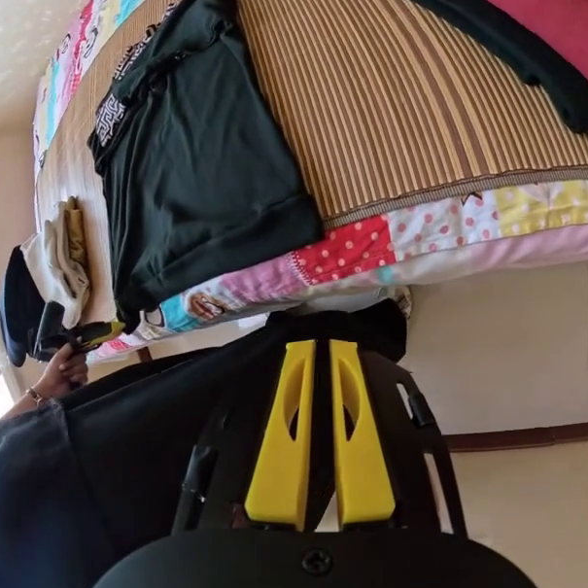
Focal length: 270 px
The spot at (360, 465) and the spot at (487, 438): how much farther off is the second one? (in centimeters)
67 cm
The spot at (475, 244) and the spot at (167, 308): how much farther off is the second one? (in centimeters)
23 cm
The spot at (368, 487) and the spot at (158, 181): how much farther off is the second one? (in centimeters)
37 cm
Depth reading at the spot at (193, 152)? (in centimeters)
38 cm
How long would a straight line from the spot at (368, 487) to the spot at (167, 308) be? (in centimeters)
48 cm
